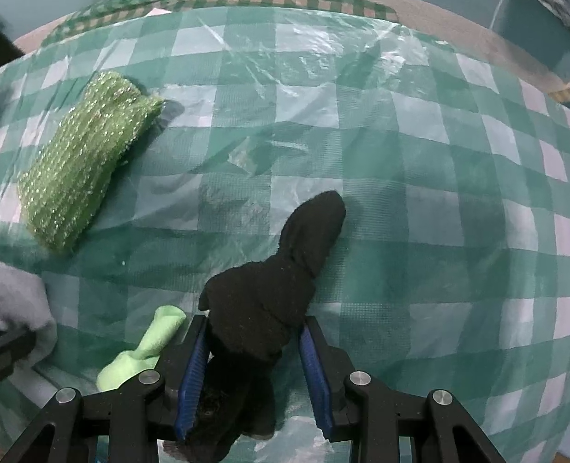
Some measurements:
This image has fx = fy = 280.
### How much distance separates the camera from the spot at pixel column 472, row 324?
I'd estimate 4.8 in.

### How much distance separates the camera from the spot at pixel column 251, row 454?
I'd estimate 4.3 in.

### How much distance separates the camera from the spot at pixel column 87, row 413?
I'd estimate 2.0 in.

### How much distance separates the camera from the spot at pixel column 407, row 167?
I'd estimate 5.4 in.

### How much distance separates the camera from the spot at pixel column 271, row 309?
I'd estimate 4.0 in.

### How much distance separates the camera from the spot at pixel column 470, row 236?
I'd estimate 5.2 in.

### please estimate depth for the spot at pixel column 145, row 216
That's 5.1 in.

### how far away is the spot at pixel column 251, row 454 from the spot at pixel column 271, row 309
It comes to 3.2 in.

